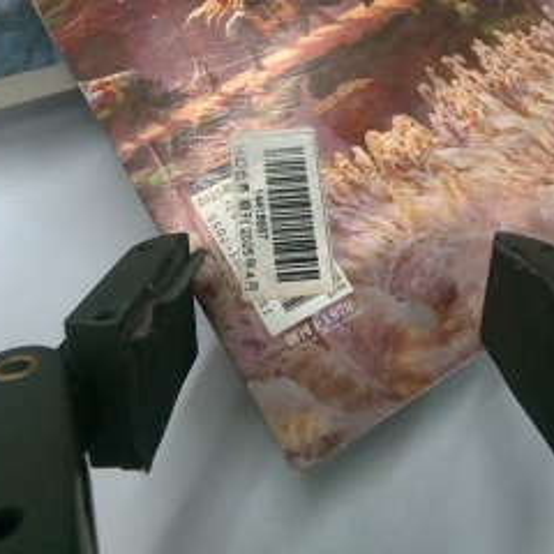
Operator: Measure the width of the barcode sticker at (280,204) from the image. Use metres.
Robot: 0.019
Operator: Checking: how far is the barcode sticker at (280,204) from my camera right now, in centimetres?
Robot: 10.4
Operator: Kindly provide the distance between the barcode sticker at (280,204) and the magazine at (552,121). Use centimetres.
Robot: 7.2
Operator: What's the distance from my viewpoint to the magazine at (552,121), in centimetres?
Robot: 12.2
